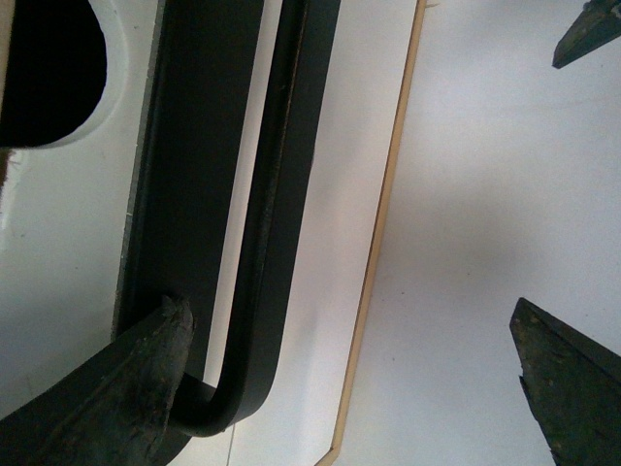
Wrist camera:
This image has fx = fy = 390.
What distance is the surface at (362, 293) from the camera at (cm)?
roughly 23 cm
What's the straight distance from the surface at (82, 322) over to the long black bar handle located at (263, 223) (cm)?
roughly 5 cm
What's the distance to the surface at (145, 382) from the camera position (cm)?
roughly 8 cm
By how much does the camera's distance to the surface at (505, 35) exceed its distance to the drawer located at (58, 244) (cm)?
roughly 13 cm
